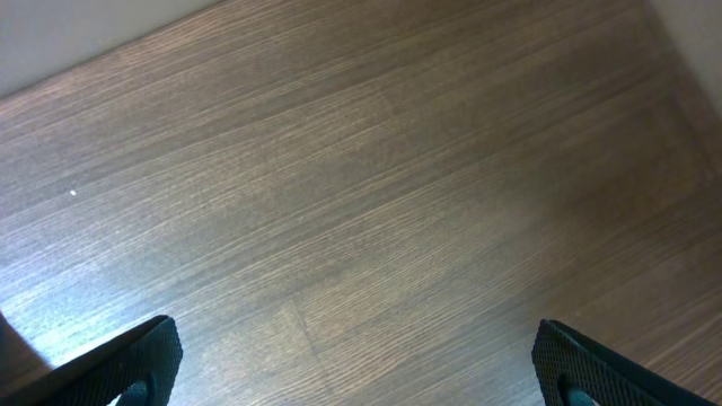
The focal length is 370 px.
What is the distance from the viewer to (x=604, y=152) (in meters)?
0.383

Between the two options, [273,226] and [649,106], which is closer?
[273,226]

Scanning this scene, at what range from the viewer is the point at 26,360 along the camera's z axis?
0.314 metres

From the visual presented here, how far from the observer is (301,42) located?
0.367 m

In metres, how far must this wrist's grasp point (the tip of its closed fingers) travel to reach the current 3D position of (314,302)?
0.255

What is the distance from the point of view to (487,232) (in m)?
0.362

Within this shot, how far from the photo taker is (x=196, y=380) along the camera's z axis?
0.324 m

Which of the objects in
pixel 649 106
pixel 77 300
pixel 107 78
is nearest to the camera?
pixel 77 300

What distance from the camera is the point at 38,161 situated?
333 millimetres

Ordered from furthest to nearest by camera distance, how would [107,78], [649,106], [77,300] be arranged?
[649,106], [107,78], [77,300]

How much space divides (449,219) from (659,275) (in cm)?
22.9

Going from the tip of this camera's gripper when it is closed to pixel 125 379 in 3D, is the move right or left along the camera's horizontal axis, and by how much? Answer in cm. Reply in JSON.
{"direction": "left", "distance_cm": 4.7}

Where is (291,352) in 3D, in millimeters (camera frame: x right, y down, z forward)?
(-60, 138, 333)

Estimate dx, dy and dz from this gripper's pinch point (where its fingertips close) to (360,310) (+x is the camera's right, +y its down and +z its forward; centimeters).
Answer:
(0.3, 6.7, 24.8)

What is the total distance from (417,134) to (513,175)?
106 millimetres

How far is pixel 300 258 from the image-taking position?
0.343 metres

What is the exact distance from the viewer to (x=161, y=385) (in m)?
0.087

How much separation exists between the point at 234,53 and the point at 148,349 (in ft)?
1.114

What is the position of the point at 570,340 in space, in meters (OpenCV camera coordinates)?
(0.047, 0.030, 0.080)

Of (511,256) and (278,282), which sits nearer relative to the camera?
(278,282)

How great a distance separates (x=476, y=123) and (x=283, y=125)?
19.4 centimetres

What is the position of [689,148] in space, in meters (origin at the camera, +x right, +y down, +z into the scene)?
(0.360, -0.058, 0.392)

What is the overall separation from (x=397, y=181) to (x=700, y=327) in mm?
345

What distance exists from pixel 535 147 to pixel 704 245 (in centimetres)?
20.8

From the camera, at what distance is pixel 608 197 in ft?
1.239

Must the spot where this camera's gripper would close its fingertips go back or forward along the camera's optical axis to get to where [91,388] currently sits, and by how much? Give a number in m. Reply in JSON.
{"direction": "back", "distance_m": 0.030}

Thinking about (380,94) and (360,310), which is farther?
(380,94)
